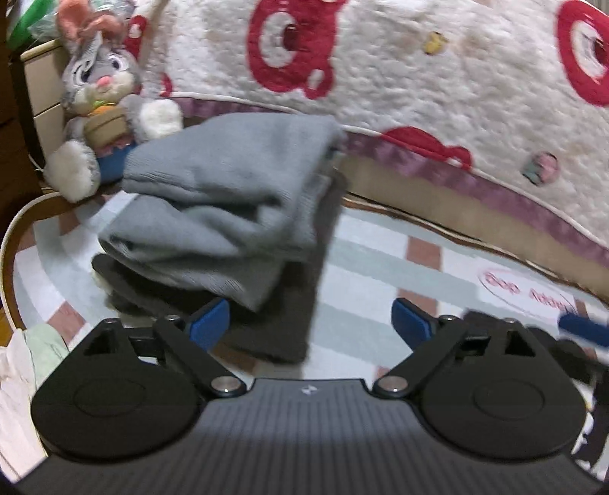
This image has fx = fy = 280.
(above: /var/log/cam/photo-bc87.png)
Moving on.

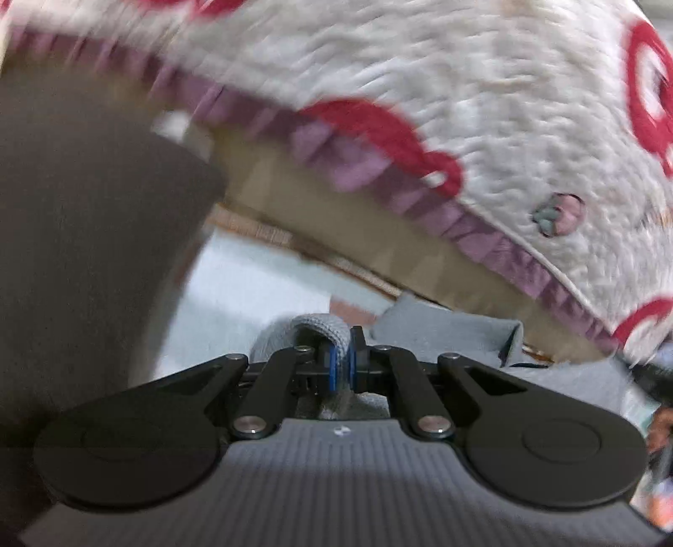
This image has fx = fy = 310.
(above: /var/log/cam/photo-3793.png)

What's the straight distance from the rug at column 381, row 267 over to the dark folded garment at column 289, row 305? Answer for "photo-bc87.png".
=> ~21.8 centimetres.
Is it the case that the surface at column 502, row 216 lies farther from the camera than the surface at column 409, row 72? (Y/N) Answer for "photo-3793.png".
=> Y.
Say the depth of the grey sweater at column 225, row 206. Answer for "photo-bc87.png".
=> ~21.3 centimetres.
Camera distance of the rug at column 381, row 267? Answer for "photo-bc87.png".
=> ~43.0 centimetres.
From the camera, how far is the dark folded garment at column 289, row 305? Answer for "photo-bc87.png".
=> ~25.6 centimetres.
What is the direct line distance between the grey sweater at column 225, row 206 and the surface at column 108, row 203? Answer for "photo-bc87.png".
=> ~43.5 centimetres.
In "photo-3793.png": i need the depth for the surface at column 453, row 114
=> ~25.4 centimetres.
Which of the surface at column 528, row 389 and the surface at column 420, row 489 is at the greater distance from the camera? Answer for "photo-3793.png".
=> The surface at column 528, row 389.
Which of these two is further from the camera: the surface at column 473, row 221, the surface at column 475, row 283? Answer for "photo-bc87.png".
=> The surface at column 473, row 221.
